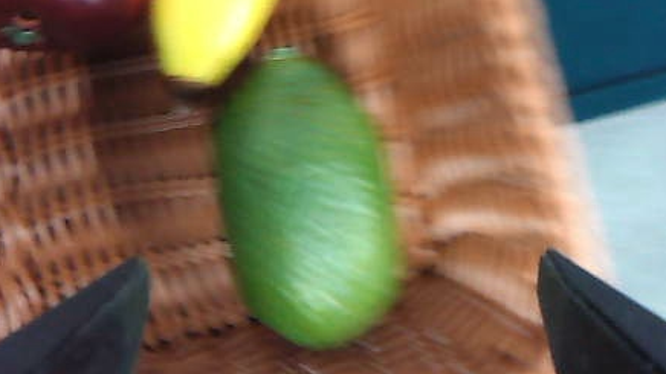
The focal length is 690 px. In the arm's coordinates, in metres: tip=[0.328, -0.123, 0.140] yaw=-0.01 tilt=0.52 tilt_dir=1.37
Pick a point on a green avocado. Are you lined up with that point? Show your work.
Green avocado: pixel (306, 190)
Spot straight below the gripper: (326, 255)
Error right in the picture ~ -0.005 m
Error up in the picture ~ 0.016 m
Picture right, in the arm's axes = (cos(yaw), sin(yaw)) = (cos(-0.01), sin(-0.01)) = (1.000, -0.010)
Picture up, in the arm's axes = (-sin(yaw), cos(yaw)) = (0.010, 1.000)
Move = error right * picture right + error up * picture up = -0.005 * (1.000, -0.010) + 0.016 * (0.010, 1.000) = (-0.005, 0.016) m
Goal = tip + move = (0.328, -0.123) + (-0.005, 0.016) = (0.323, -0.107) m
Distance to move = sqrt((-0.005)**2 + 0.016**2) = 0.017 m
Lined up (within 0.02 m)? 0.017 < 0.02, so yes
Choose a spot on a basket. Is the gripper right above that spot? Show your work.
Basket: pixel (9, 174)
Spot straight below the gripper: (326, 255)
Error right in the picture ~ -0.095 m
Error up in the picture ~ 0.023 m
Picture right, in the arm's axes = (cos(yaw), sin(yaw)) = (cos(-0.01), sin(-0.01)) = (1.000, -0.010)
Picture up, in the arm's axes = (-sin(yaw), cos(yaw)) = (0.010, 1.000)
Move = error right * picture right + error up * picture up = -0.095 * (1.000, -0.010) + 0.023 * (0.010, 1.000) = (-0.095, 0.024) m
Goal = tip + move = (0.328, -0.123) + (-0.095, 0.024) = (0.233, -0.099) m
Distance to move = sqrt((-0.095)**2 + 0.024**2) = 0.098 m
Lined up (within 0.02 m)? 0.098 >= 0.02, so no
